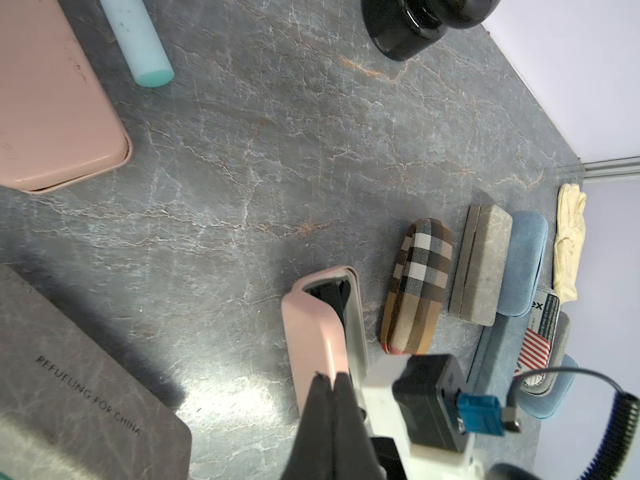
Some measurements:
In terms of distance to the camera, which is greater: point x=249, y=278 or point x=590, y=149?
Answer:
point x=590, y=149
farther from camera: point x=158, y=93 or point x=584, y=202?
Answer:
point x=584, y=202
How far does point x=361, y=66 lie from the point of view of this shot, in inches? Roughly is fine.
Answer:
11 in
